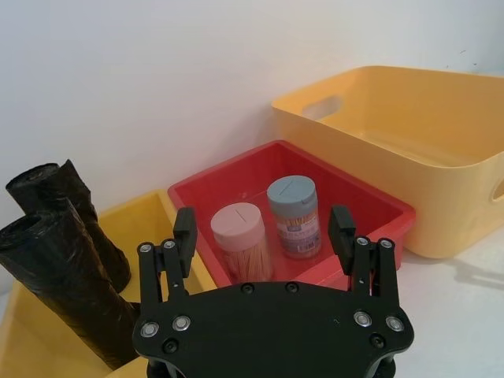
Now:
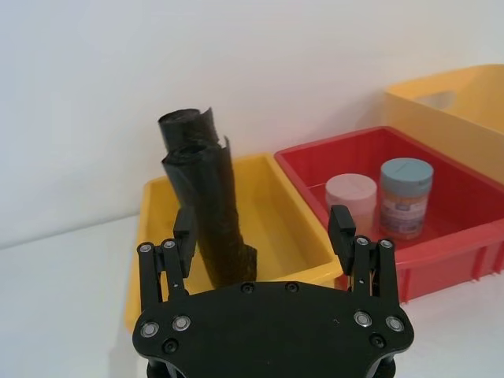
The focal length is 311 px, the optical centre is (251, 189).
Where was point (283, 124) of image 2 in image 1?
[173, 156]
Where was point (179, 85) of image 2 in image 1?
[39, 135]
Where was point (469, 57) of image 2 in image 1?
[346, 62]
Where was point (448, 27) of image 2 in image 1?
[319, 38]
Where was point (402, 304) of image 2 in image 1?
hidden
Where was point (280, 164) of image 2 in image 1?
[173, 200]
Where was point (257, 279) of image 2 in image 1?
hidden
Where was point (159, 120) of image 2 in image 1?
[8, 185]
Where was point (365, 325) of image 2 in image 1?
on the gripper
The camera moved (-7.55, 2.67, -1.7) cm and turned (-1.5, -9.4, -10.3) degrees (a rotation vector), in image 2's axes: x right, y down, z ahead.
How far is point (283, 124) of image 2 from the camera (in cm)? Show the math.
Same point in image 1: (173, 156)
Lens distortion: small
Corrected for the turn = (173, 156) rotated by (1.5, 9.4, 10.3) degrees = (233, 140)
Disparity in x = 233 − 283 = -50 px
Pixels from centre = 233 − 251 = -18 px
Depth = (focal length × move right − pixels from centre × move ahead) / disparity = (311 × (-7.55) − (-18) × (-1.7)) / (-50) = (-2348.05 − 30.6) / (-50) = -2378.65 / (-50) = 47.6 cm
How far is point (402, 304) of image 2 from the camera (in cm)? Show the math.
Same point in image 1: hidden, so can't triangulate
Depth ≈ 30.4 cm
